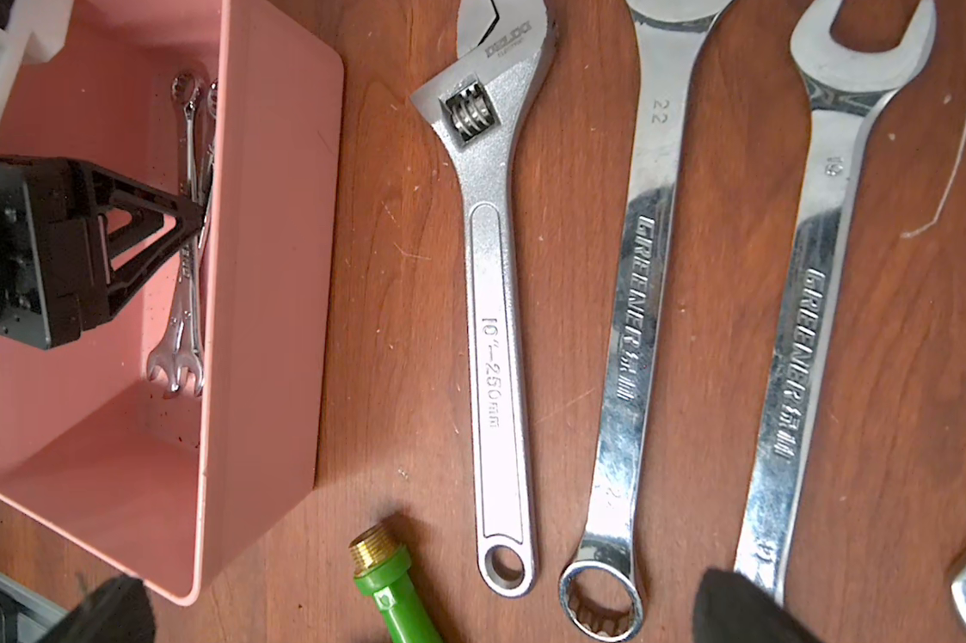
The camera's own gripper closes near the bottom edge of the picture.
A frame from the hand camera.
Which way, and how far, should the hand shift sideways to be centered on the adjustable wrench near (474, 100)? right: 1.5 centimeters
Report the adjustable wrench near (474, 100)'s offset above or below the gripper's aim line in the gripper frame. up: 4.6 centimeters
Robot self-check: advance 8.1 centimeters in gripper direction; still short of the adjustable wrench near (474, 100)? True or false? true
